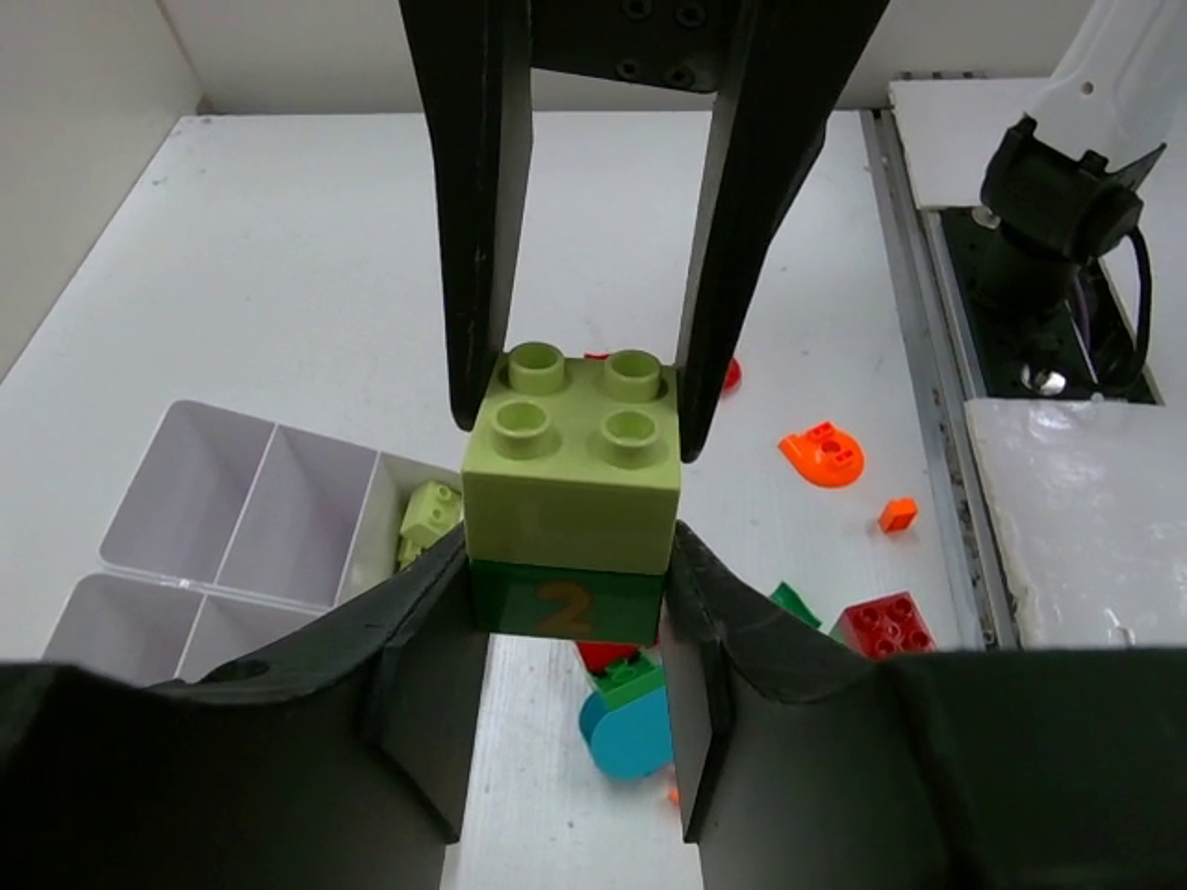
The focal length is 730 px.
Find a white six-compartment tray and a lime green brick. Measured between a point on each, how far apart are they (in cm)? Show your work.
White six-compartment tray: pixel (253, 523), depth ≈ 36.3 cm
Lime green brick: pixel (570, 468), depth ≈ 10.6 cm
Difference in the image plane ≈ 17.3 cm
Depth difference = 36.3 − 10.6 = 25.7 cm
Total distance = √(difference in the image plane² + depth difference²) = √(17.3² + 25.7²) = 31.0 cm
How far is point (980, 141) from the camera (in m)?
0.647
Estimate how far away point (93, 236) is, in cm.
64.7
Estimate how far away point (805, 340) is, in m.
0.542
